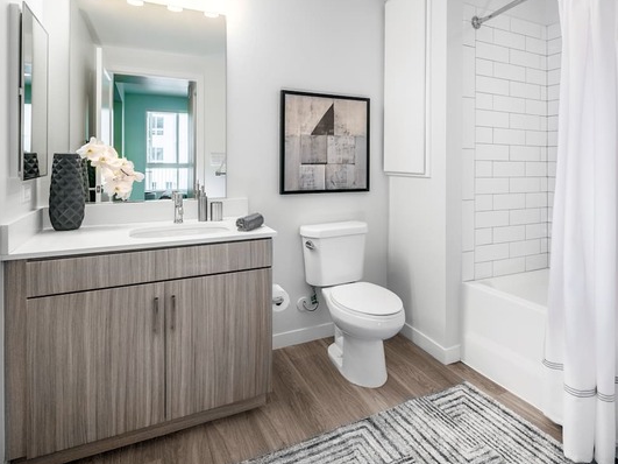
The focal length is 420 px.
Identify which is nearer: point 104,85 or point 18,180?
point 18,180

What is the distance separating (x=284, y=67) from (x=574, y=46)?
5.21ft

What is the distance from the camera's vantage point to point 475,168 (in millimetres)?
2526

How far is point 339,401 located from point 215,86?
187 cm

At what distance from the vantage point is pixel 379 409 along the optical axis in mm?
2047

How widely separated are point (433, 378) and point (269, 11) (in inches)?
93.7

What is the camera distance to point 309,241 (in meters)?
2.62

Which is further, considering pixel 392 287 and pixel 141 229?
pixel 392 287

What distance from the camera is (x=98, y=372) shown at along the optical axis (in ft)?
5.52

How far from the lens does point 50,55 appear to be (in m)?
2.05

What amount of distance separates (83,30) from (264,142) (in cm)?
110

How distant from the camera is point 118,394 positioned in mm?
1724

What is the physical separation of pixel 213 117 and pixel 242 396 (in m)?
1.54

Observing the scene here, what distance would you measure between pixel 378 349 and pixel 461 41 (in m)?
1.83

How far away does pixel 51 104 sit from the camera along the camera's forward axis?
204 cm

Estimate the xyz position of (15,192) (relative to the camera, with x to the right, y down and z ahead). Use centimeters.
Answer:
(-119, -16, 172)

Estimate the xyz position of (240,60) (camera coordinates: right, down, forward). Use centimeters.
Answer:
(-41, -102, 250)

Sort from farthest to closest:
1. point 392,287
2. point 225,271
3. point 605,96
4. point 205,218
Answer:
point 392,287, point 205,218, point 225,271, point 605,96

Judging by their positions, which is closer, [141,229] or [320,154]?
[141,229]

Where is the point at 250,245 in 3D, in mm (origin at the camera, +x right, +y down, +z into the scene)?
(-271, 63, 1952)

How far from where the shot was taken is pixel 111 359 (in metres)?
1.70

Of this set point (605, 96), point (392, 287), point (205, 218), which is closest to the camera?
point (605, 96)

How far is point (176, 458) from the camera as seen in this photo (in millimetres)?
1734
